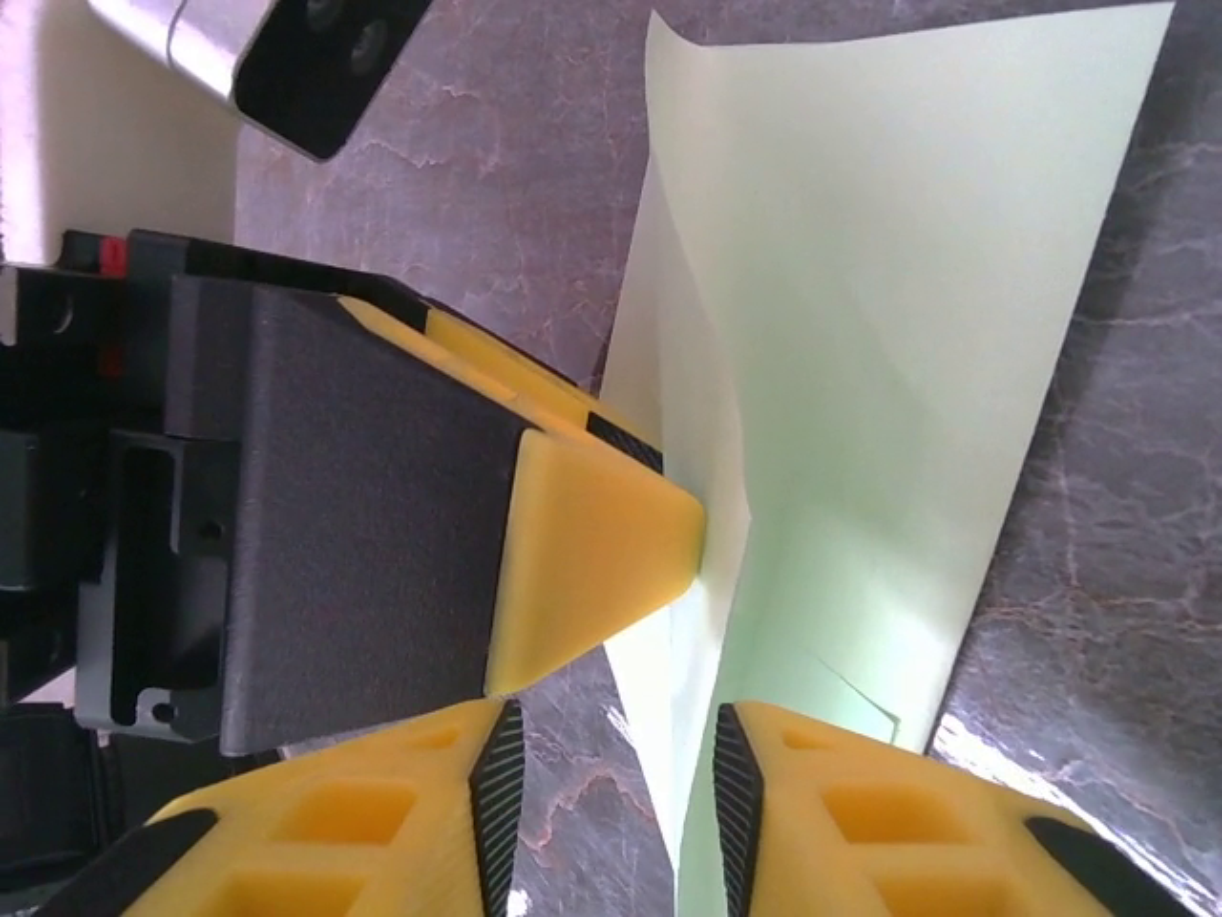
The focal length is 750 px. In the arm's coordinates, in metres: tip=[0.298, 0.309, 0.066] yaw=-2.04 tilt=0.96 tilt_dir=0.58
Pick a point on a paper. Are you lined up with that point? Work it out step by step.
Paper: at (875, 211)
Where the gripper would land if lowered vertically: (852, 657)
Gap right in the picture ≈ 0.005 m
Gap up in the picture ≈ 0.073 m
Picture right, in the arm's axes = (cos(yaw), sin(yaw)) = (cos(-2.04), sin(-2.04)) = (-0.452, -0.892)
Picture up, in the arm's axes = (-sin(yaw), cos(yaw)) = (0.892, -0.452)
Move = gap right × picture right + gap up × picture up = 0.005 × (-0.452, -0.892) + 0.073 × (0.892, -0.452) = (0.063, -0.037) m
Target = tip + move = (0.298, 0.309) + (0.063, -0.037) = (0.361, 0.272) m
Distance to move = √(0.063² + (-0.037)²) = 0.073 m
Lined up (within 0.02 m)? 0.073 ≥ 0.02, so no
